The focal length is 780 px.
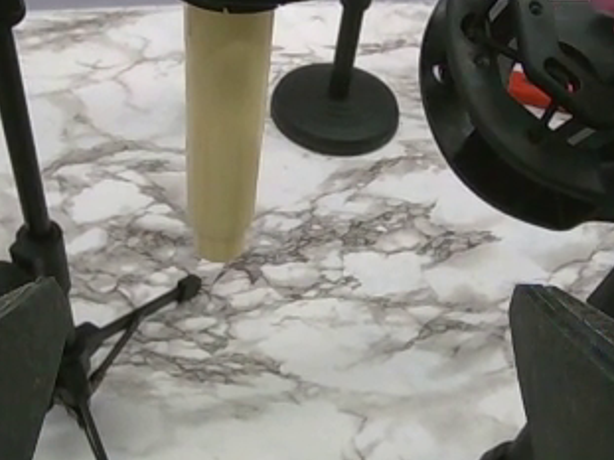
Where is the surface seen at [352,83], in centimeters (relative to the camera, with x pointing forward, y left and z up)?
(66.9, -4.0, 12.7)

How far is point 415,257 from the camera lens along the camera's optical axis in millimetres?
564

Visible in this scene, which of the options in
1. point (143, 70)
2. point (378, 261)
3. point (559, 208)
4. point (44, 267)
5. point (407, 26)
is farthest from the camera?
point (407, 26)

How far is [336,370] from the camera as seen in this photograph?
49.2cm

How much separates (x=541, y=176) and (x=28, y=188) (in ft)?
0.678

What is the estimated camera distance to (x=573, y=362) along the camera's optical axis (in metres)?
0.114

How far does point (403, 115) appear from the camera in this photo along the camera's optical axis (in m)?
0.675

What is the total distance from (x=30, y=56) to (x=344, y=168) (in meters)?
0.293

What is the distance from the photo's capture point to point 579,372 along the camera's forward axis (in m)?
0.112

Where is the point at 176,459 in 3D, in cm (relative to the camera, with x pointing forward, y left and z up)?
(44.2, 7.3, -12.9)

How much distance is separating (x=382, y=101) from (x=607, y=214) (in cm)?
46.2

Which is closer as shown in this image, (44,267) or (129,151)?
(44,267)

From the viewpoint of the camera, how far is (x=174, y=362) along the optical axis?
48.4 centimetres

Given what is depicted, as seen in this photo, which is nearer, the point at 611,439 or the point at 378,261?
the point at 611,439

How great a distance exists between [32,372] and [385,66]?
2.054ft

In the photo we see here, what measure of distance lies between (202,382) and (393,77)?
1.179ft

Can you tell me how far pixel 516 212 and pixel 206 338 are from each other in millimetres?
315

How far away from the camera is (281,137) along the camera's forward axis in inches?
25.08

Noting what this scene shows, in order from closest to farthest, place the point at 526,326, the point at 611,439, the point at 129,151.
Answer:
the point at 611,439 → the point at 526,326 → the point at 129,151

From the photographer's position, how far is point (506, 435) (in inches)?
18.72

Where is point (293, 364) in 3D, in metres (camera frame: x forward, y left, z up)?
(0.492, 0.008, -0.085)

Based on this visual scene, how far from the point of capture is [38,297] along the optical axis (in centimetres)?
13.9

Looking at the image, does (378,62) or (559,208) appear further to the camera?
(378,62)
